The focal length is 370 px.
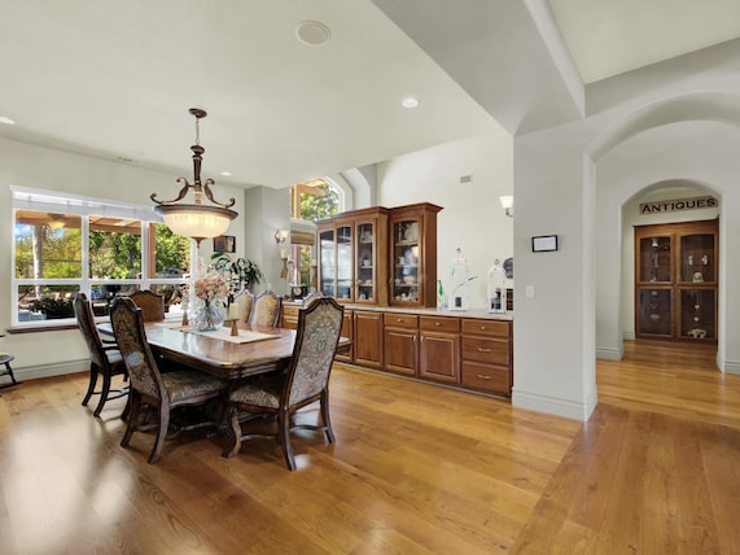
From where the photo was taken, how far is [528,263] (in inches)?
130

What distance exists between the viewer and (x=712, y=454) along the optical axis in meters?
2.42

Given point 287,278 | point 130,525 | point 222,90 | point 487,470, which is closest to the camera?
point 130,525

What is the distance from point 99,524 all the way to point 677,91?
4.44 meters

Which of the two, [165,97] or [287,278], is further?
[287,278]

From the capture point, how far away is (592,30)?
7.57 ft

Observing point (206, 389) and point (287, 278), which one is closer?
point (206, 389)

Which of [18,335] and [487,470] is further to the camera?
[18,335]

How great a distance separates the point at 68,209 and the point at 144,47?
3295mm

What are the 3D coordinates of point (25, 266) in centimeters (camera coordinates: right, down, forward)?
(-407, -13, 449)

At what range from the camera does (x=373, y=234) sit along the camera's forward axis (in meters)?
5.08

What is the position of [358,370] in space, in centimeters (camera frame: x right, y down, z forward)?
(-15, 120, 479)

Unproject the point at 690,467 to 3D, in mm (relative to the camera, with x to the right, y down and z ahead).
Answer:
(2034, 1205, 2278)

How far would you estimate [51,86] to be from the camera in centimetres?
303

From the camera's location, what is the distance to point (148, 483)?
222cm

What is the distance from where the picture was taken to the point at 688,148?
14.9 ft

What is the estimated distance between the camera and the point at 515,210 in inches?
133

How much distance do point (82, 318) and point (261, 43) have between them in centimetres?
270

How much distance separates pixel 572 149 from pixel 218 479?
3.57 metres

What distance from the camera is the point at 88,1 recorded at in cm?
210

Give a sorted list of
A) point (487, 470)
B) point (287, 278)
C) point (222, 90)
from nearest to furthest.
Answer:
point (487, 470) < point (222, 90) < point (287, 278)

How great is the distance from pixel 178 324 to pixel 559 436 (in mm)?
3680

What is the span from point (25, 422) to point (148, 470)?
1661 mm
